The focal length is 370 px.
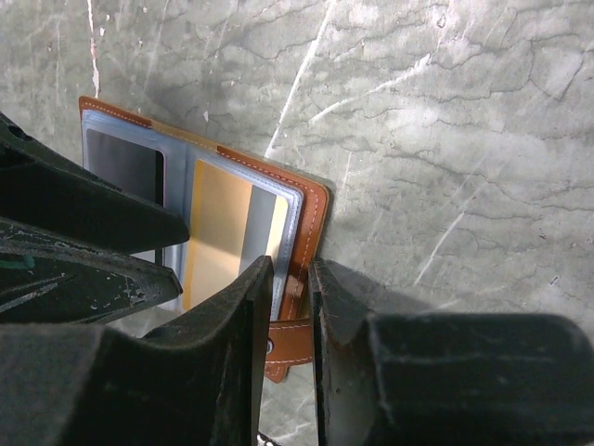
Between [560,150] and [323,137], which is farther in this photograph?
[323,137]

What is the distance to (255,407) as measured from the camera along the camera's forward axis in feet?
0.321

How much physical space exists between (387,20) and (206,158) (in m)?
0.091

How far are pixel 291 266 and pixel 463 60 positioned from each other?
3.76 inches

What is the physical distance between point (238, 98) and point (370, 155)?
0.063m

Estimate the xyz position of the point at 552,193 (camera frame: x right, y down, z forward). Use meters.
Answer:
(0.072, -0.008, 0.104)

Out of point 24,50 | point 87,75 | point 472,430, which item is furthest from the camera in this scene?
point 24,50

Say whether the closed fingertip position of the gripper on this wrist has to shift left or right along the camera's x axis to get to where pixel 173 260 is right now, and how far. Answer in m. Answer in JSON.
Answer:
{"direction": "left", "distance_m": 0.065}

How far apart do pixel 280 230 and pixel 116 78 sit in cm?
12.6

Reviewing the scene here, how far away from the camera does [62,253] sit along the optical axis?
123mm

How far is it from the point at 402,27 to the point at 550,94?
47 millimetres

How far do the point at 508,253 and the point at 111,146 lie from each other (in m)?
0.186

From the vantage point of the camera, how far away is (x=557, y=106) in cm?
9.9

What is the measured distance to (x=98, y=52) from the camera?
7.56 inches

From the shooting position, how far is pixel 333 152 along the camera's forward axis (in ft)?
0.447

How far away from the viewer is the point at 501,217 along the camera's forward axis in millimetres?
112

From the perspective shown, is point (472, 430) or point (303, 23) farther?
point (303, 23)

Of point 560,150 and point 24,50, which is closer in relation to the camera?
point 560,150

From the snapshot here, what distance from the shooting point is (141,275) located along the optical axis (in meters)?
0.137

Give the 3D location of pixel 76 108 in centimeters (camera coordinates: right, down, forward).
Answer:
(-13.5, -6.7, 21.5)

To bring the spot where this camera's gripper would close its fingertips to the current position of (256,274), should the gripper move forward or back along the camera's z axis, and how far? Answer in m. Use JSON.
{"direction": "back", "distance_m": 0.028}

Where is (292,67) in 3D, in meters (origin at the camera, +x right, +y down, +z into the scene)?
(-0.004, -0.057, 0.136)

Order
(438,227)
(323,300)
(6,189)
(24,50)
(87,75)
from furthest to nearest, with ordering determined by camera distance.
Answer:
(24,50), (87,75), (6,189), (438,227), (323,300)

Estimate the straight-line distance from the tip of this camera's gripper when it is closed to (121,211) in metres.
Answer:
0.083

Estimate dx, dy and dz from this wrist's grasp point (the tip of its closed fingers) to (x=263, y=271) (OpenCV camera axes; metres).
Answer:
(-0.011, 0.001, -0.023)

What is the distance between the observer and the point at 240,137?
15.7 centimetres

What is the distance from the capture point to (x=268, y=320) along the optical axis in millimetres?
133
